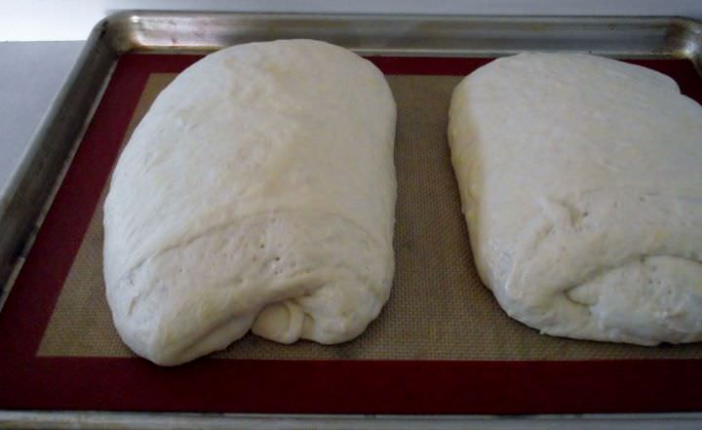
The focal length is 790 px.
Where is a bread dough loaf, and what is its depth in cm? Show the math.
Position in the image: (253, 204)
Edges: (142, 356), (359, 58)
Span in the image = sqrt((359 - 142)^2 + (356 - 58)^2) = 369 px
Real span ≈ 22.0 cm
Depth = focal length * real span / span in the image = 790 * 22.0 / 369 = 47.1 cm
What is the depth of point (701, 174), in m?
0.489
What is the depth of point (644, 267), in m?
0.465
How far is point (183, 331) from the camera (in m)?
0.445
